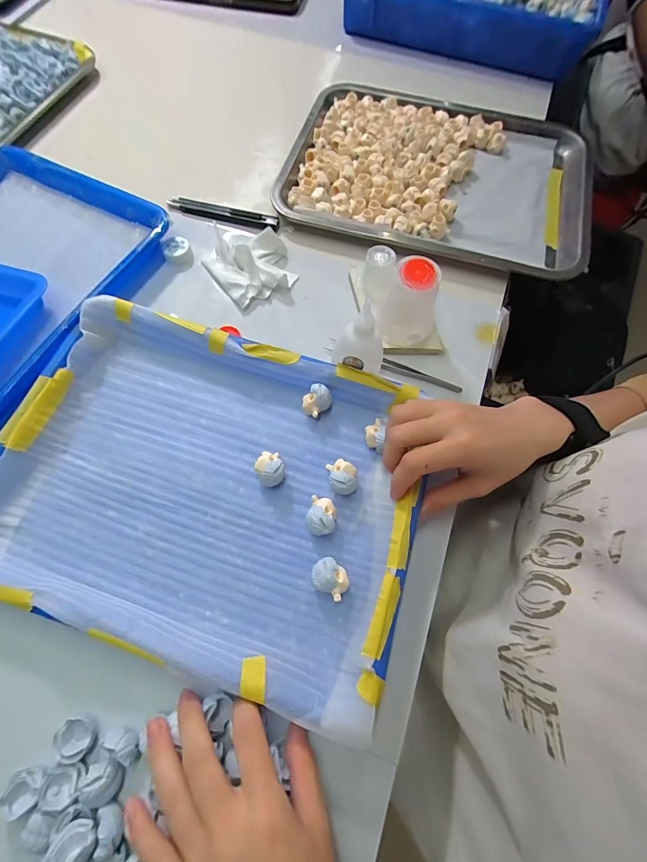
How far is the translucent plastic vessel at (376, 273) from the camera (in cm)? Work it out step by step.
Edge pixels: (389, 247), (373, 306)
Physical size ≈ 6.1 cm
Size in the image = √((389 − 373)² + (306 − 247)²) = 61 px
Focal length ≈ 350 px
Distance = focal length × physical size ÷ size in the image = 350 × 6.1 ÷ 61 = 35.0 cm
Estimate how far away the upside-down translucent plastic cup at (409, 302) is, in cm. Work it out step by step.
Edge pixels: (415, 255), (401, 348)
Physical size ≈ 8.6 cm
Size in the image = √((415 − 401)² + (348 − 255)²) = 94 px
Distance = focal length × physical size ÷ size in the image = 350 × 8.6 ÷ 94 = 32.0 cm
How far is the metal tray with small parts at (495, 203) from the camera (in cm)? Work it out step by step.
Edge pixels: (290, 149), (592, 211)
Physical size ≈ 36.7 cm
Size in the image = √((592 − 290)² + (211 − 149)²) = 308 px
Distance = focal length × physical size ÷ size in the image = 350 × 36.7 ÷ 308 = 41.7 cm
